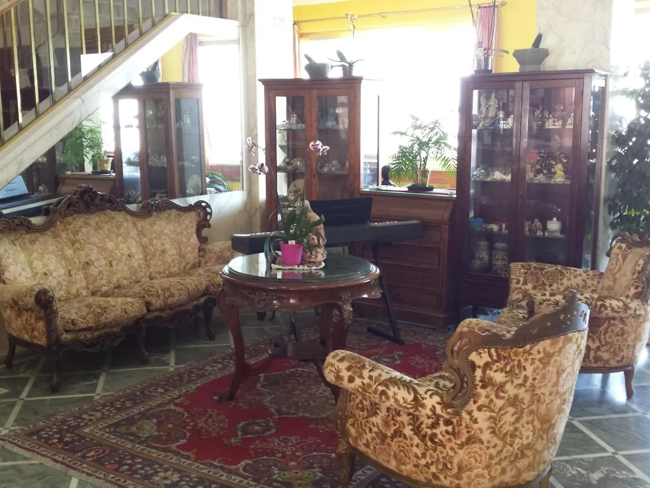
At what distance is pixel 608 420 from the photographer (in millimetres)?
3873

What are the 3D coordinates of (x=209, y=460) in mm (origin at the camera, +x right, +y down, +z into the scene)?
(-531, 994, 3364)

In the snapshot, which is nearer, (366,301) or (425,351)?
(425,351)

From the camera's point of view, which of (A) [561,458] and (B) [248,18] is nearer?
(A) [561,458]

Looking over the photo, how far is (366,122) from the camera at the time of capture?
611cm

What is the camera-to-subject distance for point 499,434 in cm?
256

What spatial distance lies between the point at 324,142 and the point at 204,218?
121 cm

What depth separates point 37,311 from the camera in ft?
14.2

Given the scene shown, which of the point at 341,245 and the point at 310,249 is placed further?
the point at 341,245

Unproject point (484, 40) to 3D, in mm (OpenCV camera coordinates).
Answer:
(1964, -2503, 9021)

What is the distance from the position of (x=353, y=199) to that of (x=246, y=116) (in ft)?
6.86

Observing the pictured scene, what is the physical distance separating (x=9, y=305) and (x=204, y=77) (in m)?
2.87

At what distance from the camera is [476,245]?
5.66m

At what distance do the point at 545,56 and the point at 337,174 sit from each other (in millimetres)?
1869

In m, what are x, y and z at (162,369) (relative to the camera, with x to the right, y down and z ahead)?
(-1.04, 0.80, 4.68)

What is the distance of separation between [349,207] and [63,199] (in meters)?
1.98

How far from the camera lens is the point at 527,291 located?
4.55m

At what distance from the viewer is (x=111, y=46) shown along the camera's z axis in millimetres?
5811

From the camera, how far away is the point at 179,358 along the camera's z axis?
4.89 meters

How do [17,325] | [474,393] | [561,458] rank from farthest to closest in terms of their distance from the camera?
[17,325] > [561,458] > [474,393]

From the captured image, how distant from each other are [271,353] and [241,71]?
335cm

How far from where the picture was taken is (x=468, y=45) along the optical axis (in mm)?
9191

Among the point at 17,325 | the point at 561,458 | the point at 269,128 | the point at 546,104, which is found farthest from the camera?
the point at 269,128
